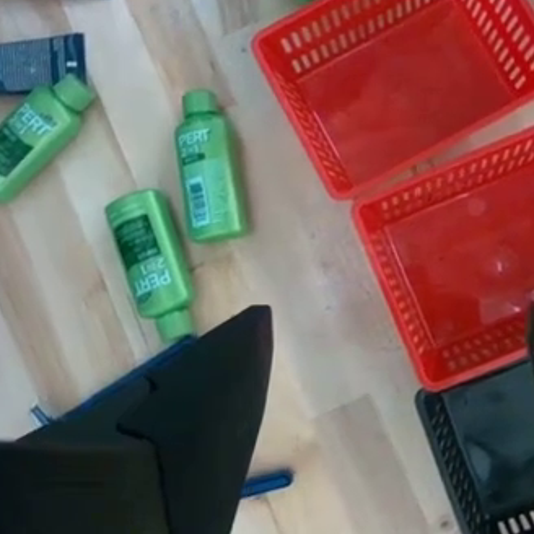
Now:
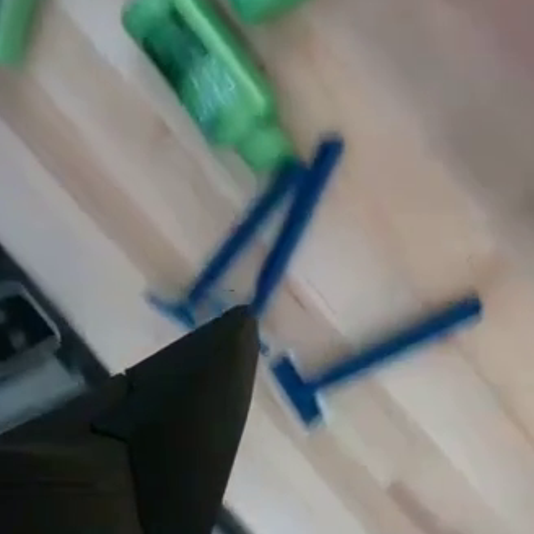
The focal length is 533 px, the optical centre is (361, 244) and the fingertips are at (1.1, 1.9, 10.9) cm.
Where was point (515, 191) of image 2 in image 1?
[333, 401]
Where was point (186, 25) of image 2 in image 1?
[151, 231]
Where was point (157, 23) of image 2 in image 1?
[130, 221]
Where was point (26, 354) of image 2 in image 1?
out of view
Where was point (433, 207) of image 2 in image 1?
[280, 397]
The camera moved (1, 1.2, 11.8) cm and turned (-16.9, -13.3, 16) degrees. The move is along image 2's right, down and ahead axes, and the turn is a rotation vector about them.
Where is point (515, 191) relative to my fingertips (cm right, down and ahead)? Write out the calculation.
In image 1: (333, 401)
Lens distortion: small
Without the rotation = (333, 401) rotated by (16.9, 13.3, -16) degrees = (478, 227)
Shift in x = 478 - 515 = -37 px
Pixels from centre = 478 - 361 = 117 px
Depth = (focal length * move right - pixels from centre * move ahead) / shift = (533 * 1 - 117 * 11.8) / (-37) = (533 - 1380.6) / (-37) = -847.6 / (-37) = 22.9 cm
Right of the camera = (x - centre x) * depth / focal length = (515 - 361) * 22.9 / 533 = 6.6 cm
Down from the camera = (y - centre y) * depth / focal length = (191 - 244) * 22.9 / 533 = -2.3 cm
Offset = (right, down, depth) - fingertips = (6.6, -2.3, 22.9) - (1.1, 1.9, 10.9) = (5.5, -4.2, 12.0) cm
Between the fingers? no
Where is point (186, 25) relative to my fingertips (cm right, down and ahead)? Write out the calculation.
In image 1: (151, 231)
Lens distortion: small
Without the rotation = (151, 231) rotated by (16.9, 13.3, -16) degrees = (261, 117)
Shift in y = 117 - 25 = 92 px
Pixels from centre = 117 - 244 = -127 px
Depth = (focal length * move down - pixels from centre * move ahead) / shift = (533 * 1.2 - (-127) * 11.8) / 92 = (639.6 - (-1498.6)) / 92 = 2138.2 / 92 = 23.2 cm
Right of the camera = (x - centre x) * depth / focal length = (186 - 361) * 23.2 / 533 = -7.6 cm
Down from the camera = (y - centre y) * depth / focal length = (25 - 244) * 23.2 / 533 = -9.5 cm
Offset = (right, down, depth) - fingertips = (-7.6, -9.5, 23.2) - (1.1, 1.9, 10.9) = (-8.7, -11.4, 12.3) cm
Between the fingers? no
